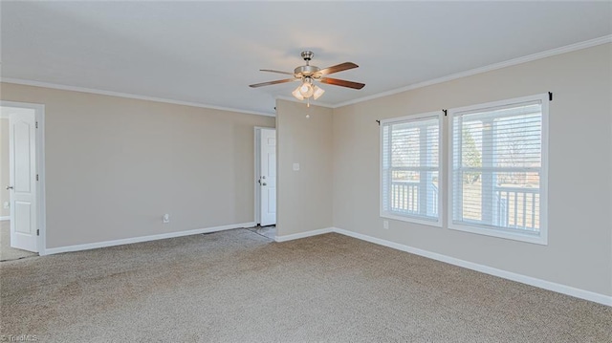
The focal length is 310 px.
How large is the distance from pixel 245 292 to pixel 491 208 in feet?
9.69

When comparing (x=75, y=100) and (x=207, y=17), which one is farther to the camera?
(x=75, y=100)

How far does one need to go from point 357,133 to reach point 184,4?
3.59 m

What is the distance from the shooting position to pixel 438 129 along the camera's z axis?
4125 millimetres

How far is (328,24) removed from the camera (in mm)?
2484

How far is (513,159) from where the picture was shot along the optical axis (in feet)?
11.1

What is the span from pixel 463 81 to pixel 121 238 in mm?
5496

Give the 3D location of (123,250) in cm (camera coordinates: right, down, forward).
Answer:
(-270, 118, 454)

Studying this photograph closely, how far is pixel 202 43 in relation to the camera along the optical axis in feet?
9.43

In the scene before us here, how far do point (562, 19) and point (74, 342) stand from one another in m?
4.44

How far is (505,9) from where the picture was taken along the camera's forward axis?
2.27 m

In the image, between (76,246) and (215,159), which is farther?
(215,159)

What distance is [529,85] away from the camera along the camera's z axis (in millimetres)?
3262

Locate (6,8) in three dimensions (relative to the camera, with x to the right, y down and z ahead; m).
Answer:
(-2.19, -1.20, 2.24)

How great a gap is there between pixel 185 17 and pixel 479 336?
10.8ft

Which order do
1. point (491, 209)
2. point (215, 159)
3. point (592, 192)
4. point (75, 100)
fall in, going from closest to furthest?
1. point (592, 192)
2. point (491, 209)
3. point (75, 100)
4. point (215, 159)

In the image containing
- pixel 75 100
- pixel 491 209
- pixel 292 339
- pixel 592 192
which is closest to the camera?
pixel 292 339

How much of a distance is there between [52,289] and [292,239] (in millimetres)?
3144

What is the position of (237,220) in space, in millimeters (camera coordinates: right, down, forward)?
(-1380, 984, 6180)

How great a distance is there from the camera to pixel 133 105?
4.98 meters

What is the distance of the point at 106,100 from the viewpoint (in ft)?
15.6

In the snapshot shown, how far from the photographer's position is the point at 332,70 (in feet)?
8.98

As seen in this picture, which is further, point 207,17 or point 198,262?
point 198,262
